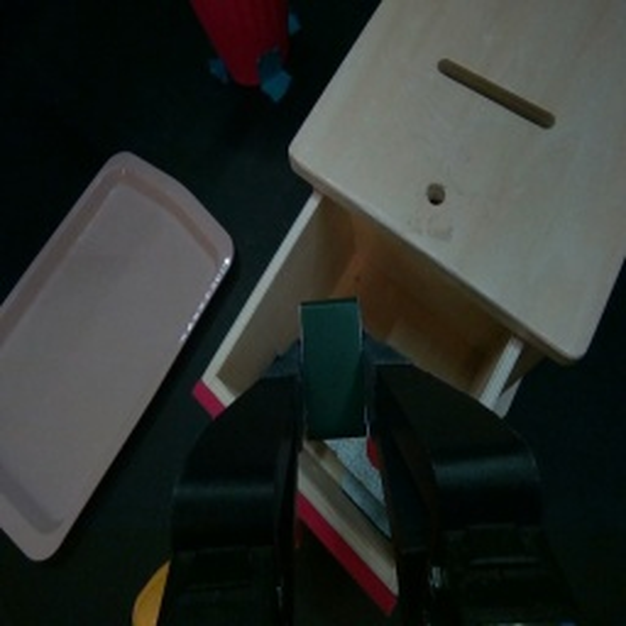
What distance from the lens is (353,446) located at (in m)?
0.230

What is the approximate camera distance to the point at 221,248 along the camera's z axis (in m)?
0.293

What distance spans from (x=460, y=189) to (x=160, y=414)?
0.727 feet

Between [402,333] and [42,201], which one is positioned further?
[42,201]

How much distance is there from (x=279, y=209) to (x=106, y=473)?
0.190 m

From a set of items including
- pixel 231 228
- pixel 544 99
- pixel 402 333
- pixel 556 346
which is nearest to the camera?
pixel 556 346

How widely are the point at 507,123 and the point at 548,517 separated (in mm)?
162

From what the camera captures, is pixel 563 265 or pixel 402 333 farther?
pixel 402 333

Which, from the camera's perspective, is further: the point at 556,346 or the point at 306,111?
the point at 306,111

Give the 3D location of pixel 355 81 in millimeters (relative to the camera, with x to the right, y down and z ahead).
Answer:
(20, -84, 188)

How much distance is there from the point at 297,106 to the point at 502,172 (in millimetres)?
217

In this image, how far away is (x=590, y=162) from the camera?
0.518 feet

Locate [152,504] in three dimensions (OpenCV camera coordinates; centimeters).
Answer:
(-10.6, 9.5, 25.0)

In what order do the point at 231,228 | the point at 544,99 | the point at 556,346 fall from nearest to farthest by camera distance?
the point at 556,346
the point at 544,99
the point at 231,228

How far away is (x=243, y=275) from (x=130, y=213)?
117 mm

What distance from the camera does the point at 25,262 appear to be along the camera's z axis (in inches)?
13.10

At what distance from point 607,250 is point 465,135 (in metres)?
0.066

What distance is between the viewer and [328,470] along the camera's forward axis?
0.224 metres

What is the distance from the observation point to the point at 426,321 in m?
0.255

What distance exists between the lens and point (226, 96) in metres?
0.353

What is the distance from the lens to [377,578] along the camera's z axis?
0.137m

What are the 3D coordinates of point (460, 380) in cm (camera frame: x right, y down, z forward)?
(9.1, 3.2, 24.0)

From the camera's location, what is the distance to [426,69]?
18.4 cm
